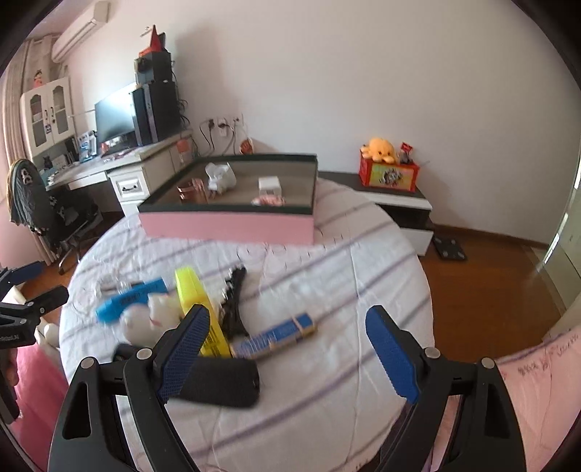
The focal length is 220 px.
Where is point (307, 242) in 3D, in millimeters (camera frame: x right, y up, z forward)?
(27, 9, 298)

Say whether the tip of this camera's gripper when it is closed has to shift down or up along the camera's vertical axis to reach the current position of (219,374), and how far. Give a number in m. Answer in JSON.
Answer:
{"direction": "down", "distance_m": 0.060}

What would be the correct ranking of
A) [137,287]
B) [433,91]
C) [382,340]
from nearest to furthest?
[382,340]
[137,287]
[433,91]

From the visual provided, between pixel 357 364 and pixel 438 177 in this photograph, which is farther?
pixel 438 177

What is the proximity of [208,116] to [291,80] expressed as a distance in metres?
0.577

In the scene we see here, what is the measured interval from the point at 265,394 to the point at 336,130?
1374mm

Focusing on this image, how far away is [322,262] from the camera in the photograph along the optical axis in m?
0.274

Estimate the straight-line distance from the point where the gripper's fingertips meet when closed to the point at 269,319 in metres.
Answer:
0.093

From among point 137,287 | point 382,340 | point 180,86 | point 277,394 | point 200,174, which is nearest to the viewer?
point 382,340

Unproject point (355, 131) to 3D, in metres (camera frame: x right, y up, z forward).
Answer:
(0.420, 0.710, 1.184)

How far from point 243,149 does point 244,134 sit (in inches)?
5.73

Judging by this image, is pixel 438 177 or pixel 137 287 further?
pixel 438 177

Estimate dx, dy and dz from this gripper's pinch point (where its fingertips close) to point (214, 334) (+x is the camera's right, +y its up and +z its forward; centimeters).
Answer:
(-6.2, -3.6, 4.4)

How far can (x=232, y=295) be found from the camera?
0.751 feet

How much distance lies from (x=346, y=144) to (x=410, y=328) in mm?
1302

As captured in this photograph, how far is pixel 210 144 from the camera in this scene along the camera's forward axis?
4.343ft

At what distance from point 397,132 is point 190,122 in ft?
4.450

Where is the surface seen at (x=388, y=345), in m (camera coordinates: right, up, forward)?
(0.043, -0.041, 0.082)

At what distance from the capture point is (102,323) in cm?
19.5

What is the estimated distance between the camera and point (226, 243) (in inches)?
12.30

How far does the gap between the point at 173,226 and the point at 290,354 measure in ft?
0.840

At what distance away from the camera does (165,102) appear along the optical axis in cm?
97.1

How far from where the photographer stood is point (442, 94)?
0.886 m

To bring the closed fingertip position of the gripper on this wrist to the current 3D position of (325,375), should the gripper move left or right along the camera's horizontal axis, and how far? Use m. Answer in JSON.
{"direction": "right", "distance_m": 0.031}

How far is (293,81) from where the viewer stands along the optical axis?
103.5 cm

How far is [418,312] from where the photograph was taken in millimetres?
206

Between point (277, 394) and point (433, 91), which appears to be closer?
point (277, 394)
